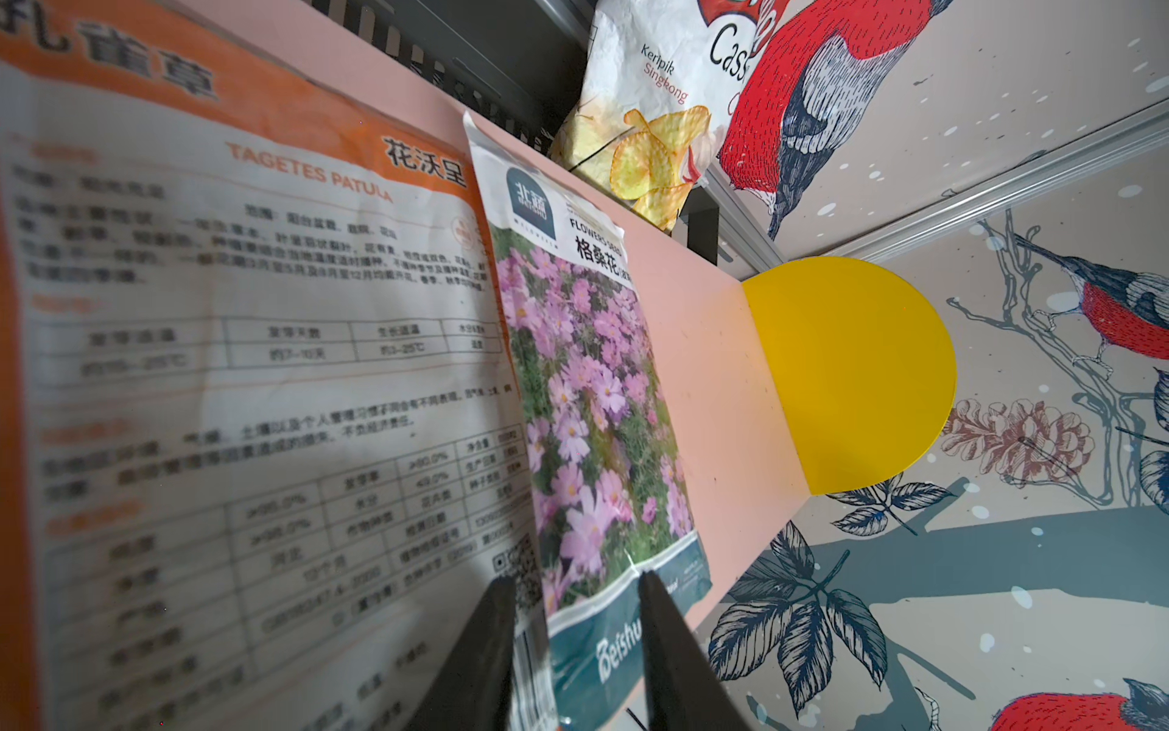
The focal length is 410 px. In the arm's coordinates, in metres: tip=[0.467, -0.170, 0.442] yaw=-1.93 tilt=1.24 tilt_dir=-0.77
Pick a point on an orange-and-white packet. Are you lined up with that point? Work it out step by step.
Orange-and-white packet: at (253, 317)
Spot straight below the gripper: (535, 593)
Error right in the image ≈ -0.075 m
Error up in the image ≈ 0.039 m
Image right, in the arm's axes = (cos(yaw), sin(yaw)) = (cos(-1.93), sin(-1.93)) = (-0.352, -0.936)
Image up, in the arm's axes = (-sin(yaw), cos(yaw)) = (0.936, -0.352)
Move = error right * image right + error up * image up = -0.075 * (-0.352, -0.936) + 0.039 * (0.936, -0.352) = (0.063, 0.056) m
Target = tip + move = (0.467, -0.170) + (0.063, 0.056) = (0.530, -0.114) m
Distance to move = sqrt(0.063^2 + 0.056^2) = 0.084 m
Lined up (within 0.02 m)? 0.084 >= 0.02, so no
